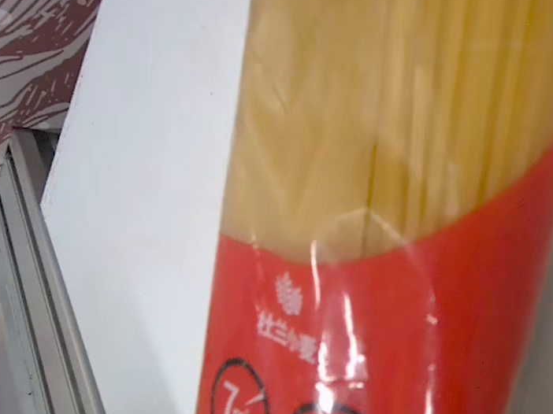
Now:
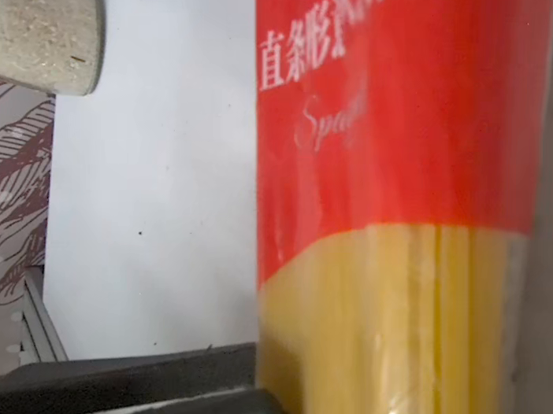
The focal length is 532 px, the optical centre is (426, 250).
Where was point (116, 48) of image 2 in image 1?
out of view
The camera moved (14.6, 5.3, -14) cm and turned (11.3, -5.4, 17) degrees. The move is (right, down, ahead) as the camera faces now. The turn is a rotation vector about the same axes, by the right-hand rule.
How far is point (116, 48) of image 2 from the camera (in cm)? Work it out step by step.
Same point in image 1: out of view, so can't triangulate
Depth by eye: about 28.5 cm
